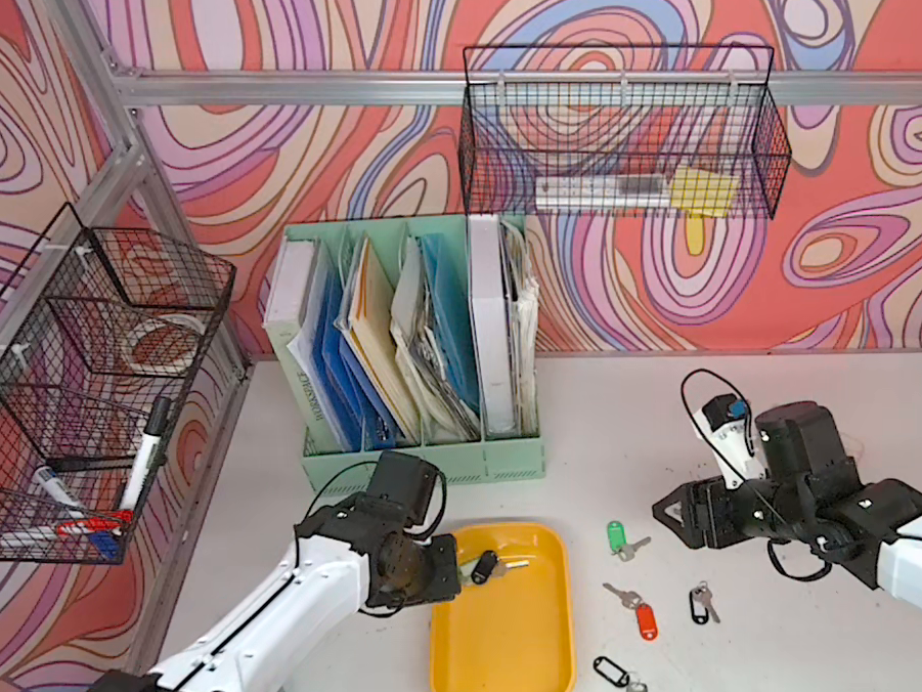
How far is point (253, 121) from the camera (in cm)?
96.0
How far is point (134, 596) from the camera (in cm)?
98.5
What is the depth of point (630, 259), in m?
1.135
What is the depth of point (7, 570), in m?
0.769
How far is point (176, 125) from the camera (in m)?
0.964
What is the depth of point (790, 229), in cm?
110.1
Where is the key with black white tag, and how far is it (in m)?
(603, 665), 0.903 m
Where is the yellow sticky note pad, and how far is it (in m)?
(694, 189), 0.931 m
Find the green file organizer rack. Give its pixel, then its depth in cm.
(408, 345), 93.3 cm
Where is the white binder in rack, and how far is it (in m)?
(490, 325), 0.954 m
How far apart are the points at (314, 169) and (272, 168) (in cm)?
5.6
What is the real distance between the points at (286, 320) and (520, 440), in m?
0.356
